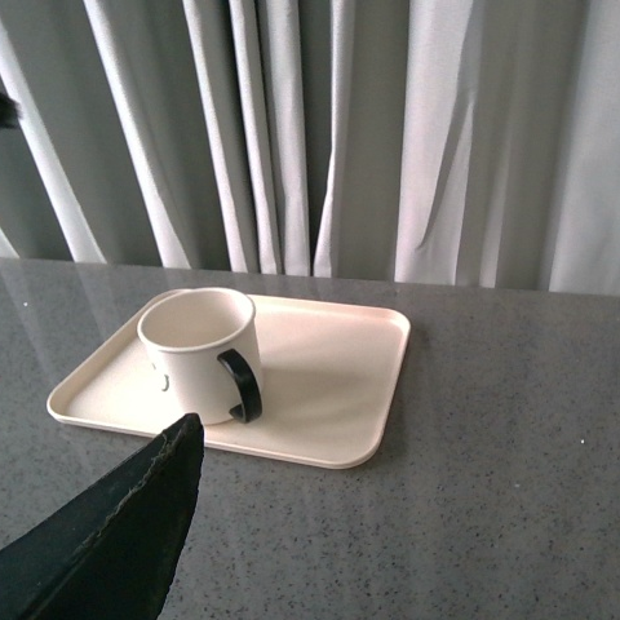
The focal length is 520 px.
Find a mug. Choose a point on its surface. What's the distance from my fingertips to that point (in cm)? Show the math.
Where the fingertips would meet: pixel (415, 431), depth ≈ 10.0 cm
Mug: pixel (198, 335), depth ≈ 45.7 cm
Forward = object depth − fingertip depth = 45.7 − 10.0 = 35.7 cm
Right of the fingertips ≈ -16.5 cm
Down from the fingertips ≈ -0.6 cm
Distance = √(forward² + right² + down²) = √(35.7² + (-16.5)² + (-0.6)²) = 39.3 cm
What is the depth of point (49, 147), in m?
0.614
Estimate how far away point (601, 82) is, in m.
0.476
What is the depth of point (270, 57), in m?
0.520
